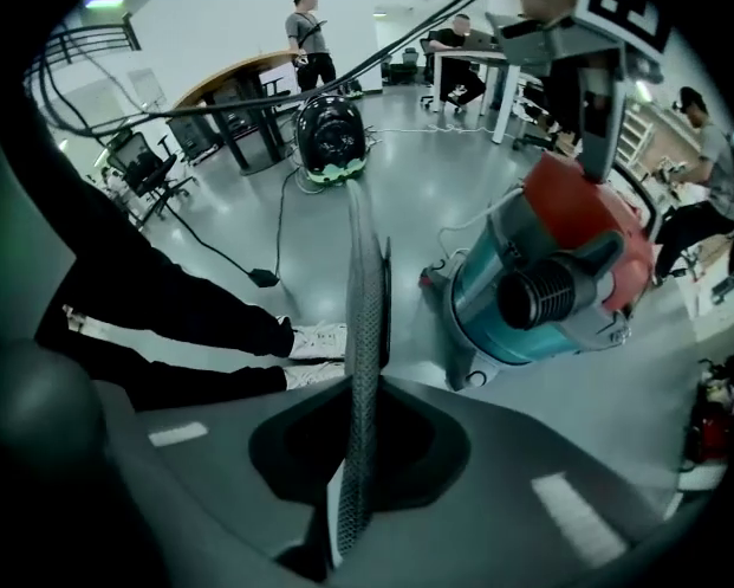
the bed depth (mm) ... Can't see any bed
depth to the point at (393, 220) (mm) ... 659
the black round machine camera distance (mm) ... 533
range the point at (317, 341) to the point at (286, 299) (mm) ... 244
